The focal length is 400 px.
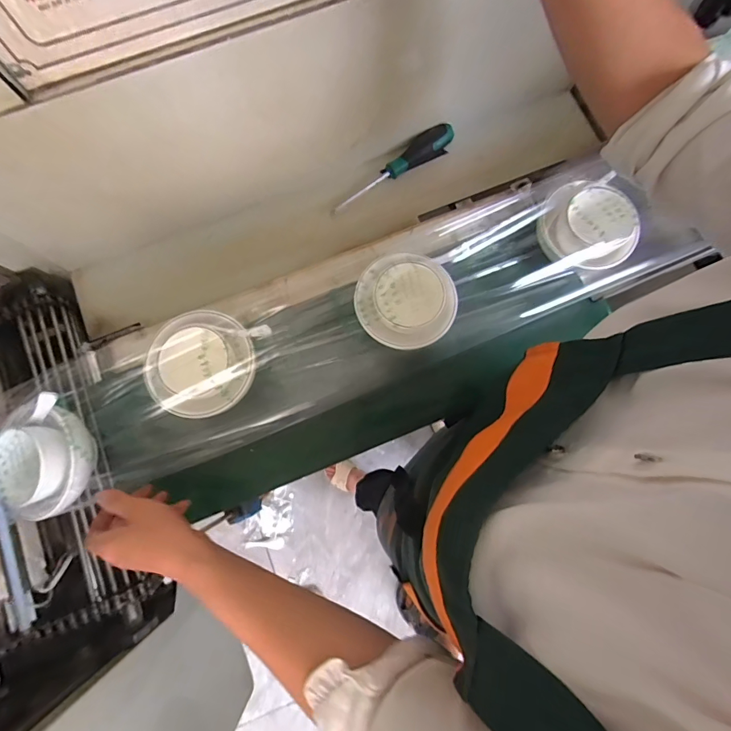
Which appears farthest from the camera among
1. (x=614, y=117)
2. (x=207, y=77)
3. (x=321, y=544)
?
(x=321, y=544)

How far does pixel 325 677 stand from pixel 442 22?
62.2 cm

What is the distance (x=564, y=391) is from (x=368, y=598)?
113.6cm

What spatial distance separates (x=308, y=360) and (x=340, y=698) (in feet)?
1.055

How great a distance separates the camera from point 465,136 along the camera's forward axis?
1.865 ft

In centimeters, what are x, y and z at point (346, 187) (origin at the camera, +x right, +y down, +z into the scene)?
(-2.8, -26.3, 58.8)

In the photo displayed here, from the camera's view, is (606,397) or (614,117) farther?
(614,117)

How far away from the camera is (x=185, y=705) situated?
47.7 cm

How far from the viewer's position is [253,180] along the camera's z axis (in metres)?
0.529

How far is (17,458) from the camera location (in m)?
0.398

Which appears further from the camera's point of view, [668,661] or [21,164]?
[21,164]

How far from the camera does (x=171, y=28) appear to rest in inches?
13.22

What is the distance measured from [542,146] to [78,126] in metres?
0.575

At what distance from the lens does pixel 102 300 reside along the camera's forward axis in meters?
0.538

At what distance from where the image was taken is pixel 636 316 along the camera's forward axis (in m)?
0.262

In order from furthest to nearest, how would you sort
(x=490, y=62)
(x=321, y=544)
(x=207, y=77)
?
(x=321, y=544) > (x=490, y=62) > (x=207, y=77)

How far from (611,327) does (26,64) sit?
495mm

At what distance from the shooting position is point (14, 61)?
317mm

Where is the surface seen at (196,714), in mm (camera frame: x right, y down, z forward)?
(-203, 420, 479)

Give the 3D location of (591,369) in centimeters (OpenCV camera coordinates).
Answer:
(15.4, 0.3, 27.0)

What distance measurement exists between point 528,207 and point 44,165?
501 mm

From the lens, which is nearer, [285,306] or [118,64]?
[118,64]

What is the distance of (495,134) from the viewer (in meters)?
0.575
